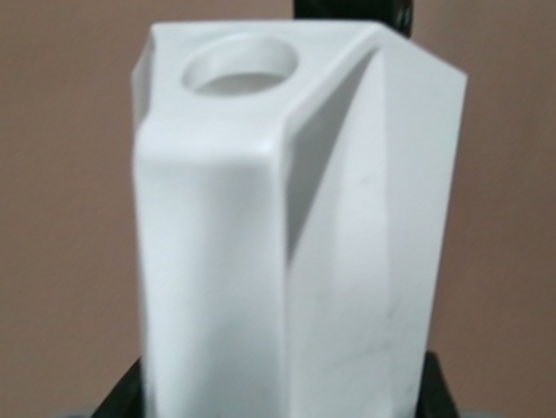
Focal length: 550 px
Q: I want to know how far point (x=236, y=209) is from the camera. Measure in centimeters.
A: The camera is separated from point (x=236, y=209) by 8.8 cm.
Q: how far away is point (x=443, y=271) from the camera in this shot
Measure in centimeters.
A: Point (x=443, y=271) is at a depth of 57.1 cm.
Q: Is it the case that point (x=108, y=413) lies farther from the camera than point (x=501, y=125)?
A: no
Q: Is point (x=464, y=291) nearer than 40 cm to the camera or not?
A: no
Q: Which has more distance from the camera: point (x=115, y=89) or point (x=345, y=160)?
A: Measured from the camera, the farther of point (x=345, y=160) and point (x=115, y=89) is point (x=115, y=89).
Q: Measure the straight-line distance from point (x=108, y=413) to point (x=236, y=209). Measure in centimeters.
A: The straight-line distance between point (x=108, y=413) and point (x=236, y=209) is 6.8 cm.
